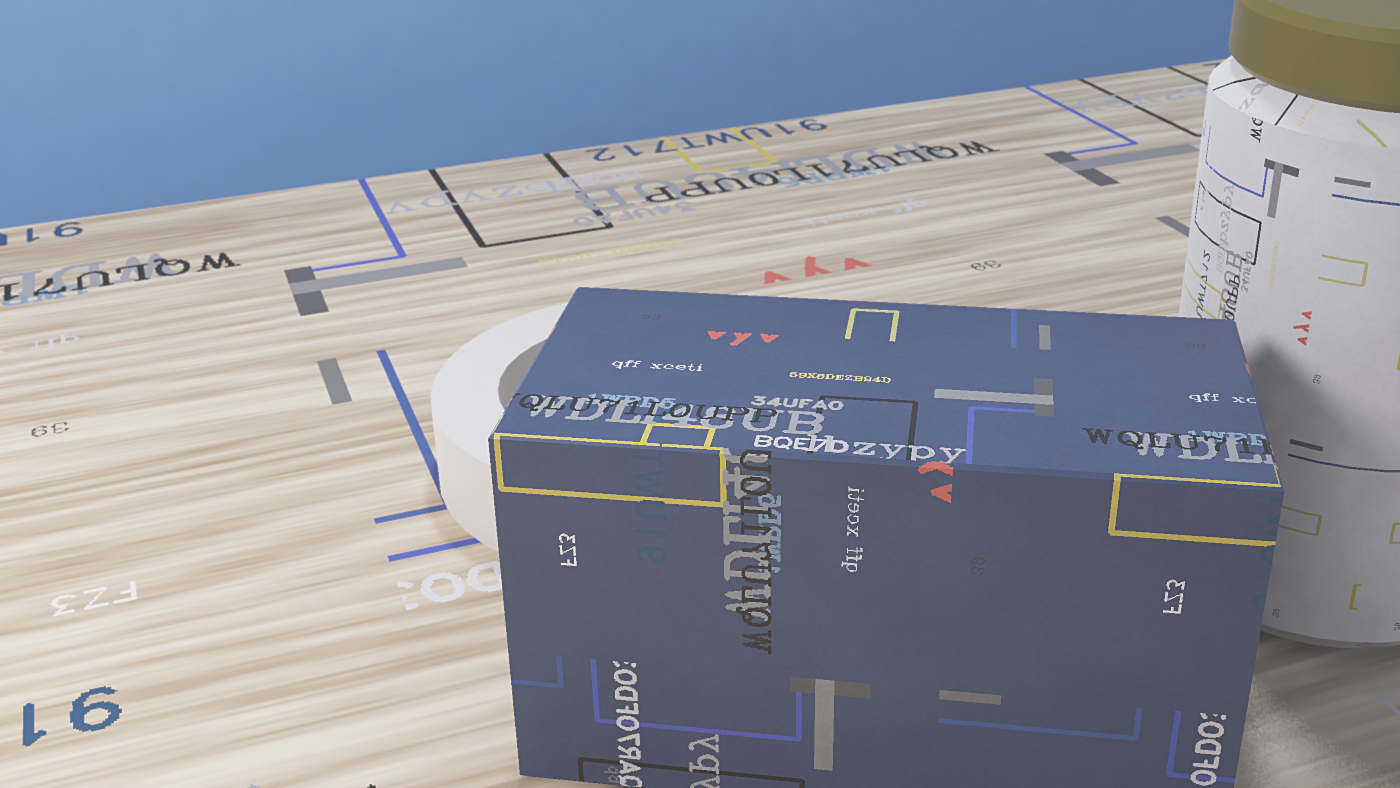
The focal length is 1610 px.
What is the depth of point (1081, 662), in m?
0.278
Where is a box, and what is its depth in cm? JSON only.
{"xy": [881, 545], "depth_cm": 27.4}
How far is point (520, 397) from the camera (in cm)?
28.9
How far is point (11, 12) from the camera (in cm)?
63.9
